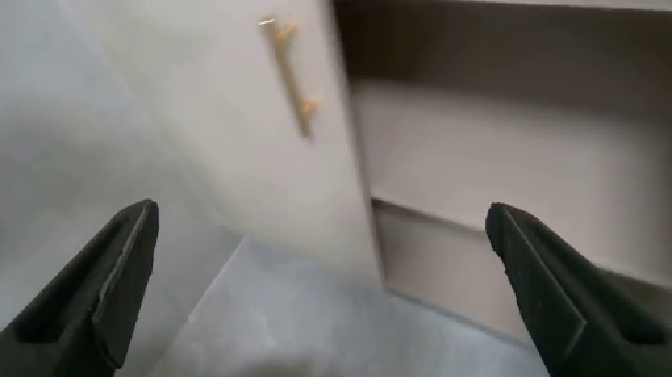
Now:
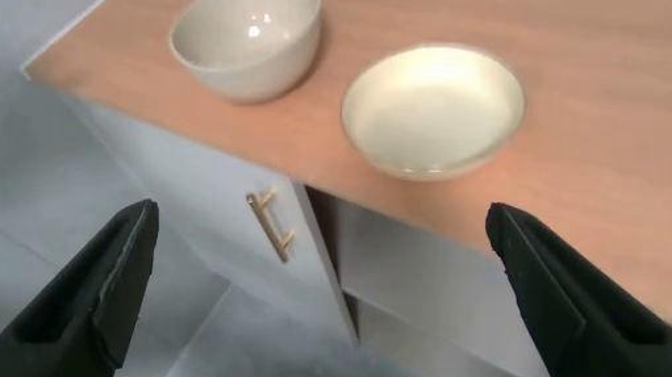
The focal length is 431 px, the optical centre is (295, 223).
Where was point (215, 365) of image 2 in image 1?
[227, 326]
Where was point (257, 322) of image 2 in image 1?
[270, 278]
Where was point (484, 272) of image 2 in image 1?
[532, 161]
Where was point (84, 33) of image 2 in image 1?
out of view
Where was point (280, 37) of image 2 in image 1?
out of view
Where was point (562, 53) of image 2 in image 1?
out of view
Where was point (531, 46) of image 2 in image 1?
out of view
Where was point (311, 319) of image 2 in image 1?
[331, 259]
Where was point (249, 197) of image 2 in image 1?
[268, 31]
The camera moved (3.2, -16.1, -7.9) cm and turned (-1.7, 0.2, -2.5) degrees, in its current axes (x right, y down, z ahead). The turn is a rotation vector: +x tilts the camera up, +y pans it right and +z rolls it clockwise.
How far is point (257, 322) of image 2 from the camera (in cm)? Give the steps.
Match in image 1: (270, 278)
Lens distortion: small
With the camera's turn undone = (270, 278) rotated by (1.7, -0.2, 2.5) degrees = (266, 264)
Shift in y = 264 - 322 = -58 px
Pixels from centre = 264 - 223 = 41 px
Depth = (focal length * move down - pixels from centre * move ahead) / shift = (431 * (-16.1) - 41 * (-7.9)) / (-58) = (-6939.1 - (-323.9)) / (-58) = -6615.2 / (-58) = 114.1 cm
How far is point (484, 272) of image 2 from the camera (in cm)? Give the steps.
Match in image 1: (532, 161)
Lens distortion: small
With the camera's turn undone = (532, 161) rotated by (1.7, -0.2, 2.5) degrees = (534, 158)
Shift in y = 158 - 272 = -114 px
Pixels from centre = 158 - 223 = -65 px
Depth = (focal length * move down - pixels from centre * move ahead) / shift = (431 * (-16.1) - (-65) * (-7.9)) / (-114) = (-6939.1 - 513.5) / (-114) = -7452.6 / (-114) = 65.4 cm
